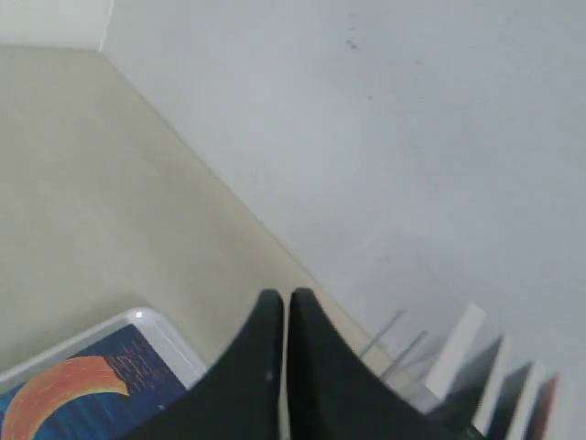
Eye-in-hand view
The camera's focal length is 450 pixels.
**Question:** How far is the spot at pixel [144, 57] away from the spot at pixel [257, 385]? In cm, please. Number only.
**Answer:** 88.2

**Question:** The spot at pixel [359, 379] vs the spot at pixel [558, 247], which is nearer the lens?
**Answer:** spot at pixel [359, 379]

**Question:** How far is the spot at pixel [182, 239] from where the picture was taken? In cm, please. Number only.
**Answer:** 66.5

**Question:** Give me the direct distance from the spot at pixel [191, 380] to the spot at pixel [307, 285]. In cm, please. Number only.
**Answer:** 25.5

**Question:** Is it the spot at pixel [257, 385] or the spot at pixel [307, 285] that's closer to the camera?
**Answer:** spot at pixel [257, 385]

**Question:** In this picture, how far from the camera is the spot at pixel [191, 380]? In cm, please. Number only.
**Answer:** 50.1

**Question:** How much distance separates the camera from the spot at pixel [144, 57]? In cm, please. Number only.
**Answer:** 85.7

